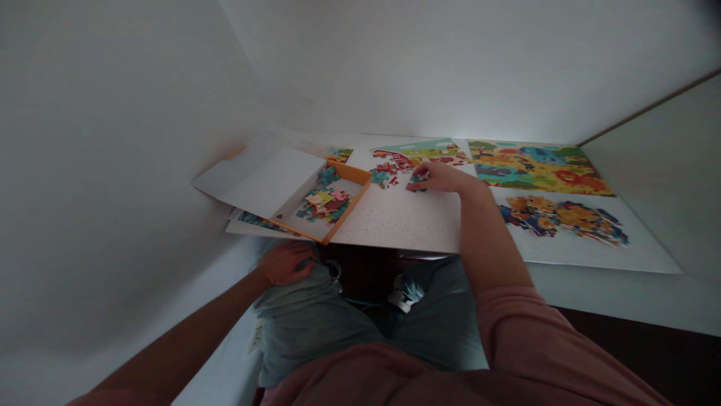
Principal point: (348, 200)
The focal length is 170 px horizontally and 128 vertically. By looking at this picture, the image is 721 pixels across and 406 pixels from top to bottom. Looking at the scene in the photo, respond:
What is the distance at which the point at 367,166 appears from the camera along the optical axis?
47.0 centimetres

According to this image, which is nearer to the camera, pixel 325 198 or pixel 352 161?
pixel 325 198

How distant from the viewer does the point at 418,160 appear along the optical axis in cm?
47.9

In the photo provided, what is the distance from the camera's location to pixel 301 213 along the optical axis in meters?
0.391

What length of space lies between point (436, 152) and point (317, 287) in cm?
55.9

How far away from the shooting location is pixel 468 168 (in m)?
0.461

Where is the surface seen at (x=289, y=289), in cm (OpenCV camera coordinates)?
(-13.1, 26.1, 38.5)

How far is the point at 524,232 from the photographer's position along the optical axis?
36.8 cm

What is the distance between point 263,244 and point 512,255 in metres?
0.559

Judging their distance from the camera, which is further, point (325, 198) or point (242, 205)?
point (325, 198)

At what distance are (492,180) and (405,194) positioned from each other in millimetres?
234

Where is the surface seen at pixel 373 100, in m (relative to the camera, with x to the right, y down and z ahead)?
(0.070, -0.372, 0.490)

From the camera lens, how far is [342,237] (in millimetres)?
364

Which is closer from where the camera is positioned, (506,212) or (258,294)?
(258,294)

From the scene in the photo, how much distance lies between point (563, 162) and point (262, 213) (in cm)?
77.9

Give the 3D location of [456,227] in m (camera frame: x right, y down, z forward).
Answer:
(0.228, 0.074, 0.368)

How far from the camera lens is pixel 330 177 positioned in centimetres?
42.5

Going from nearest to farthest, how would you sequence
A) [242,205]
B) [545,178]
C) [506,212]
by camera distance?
1. [242,205]
2. [506,212]
3. [545,178]

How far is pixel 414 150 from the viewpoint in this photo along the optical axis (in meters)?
0.505

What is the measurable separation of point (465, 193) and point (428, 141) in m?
0.293

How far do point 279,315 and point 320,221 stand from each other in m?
0.265

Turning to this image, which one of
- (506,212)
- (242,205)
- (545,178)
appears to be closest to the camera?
(242,205)

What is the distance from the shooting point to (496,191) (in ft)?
1.398
